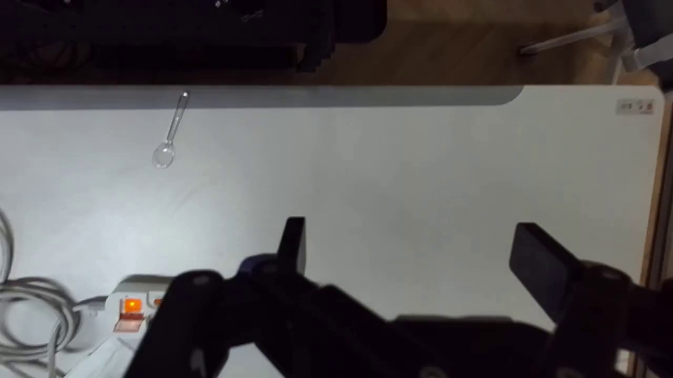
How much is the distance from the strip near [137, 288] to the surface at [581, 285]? Roughly 60.5 centimetres
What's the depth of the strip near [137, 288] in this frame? Roughly 57.3 centimetres
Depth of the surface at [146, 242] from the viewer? Roughly 58.5 centimetres
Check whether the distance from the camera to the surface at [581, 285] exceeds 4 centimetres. Yes
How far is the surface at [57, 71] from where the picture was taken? Roughly 116.0 centimetres
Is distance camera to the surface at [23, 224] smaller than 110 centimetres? Yes
